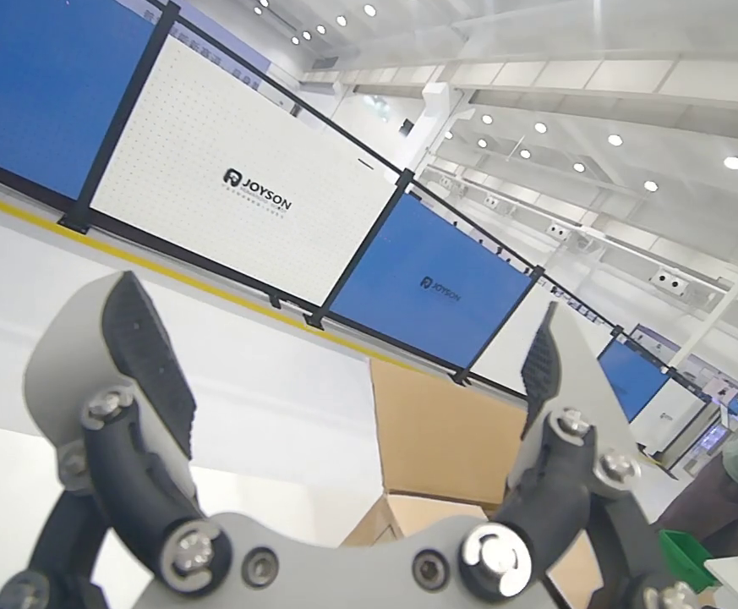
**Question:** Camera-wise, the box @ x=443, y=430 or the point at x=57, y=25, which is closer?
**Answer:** The box @ x=443, y=430.

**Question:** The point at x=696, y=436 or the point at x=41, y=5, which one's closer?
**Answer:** The point at x=41, y=5.

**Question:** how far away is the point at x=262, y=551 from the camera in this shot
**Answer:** About 0.2 feet.

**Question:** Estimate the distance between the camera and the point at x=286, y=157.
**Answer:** About 7.1 feet.

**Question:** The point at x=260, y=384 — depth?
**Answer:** About 6.0 feet.

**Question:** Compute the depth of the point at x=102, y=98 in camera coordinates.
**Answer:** About 5.7 feet.

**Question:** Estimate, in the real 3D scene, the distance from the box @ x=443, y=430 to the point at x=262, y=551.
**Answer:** About 1.2 feet.

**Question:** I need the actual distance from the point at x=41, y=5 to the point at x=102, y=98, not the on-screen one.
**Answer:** About 1.4 feet.

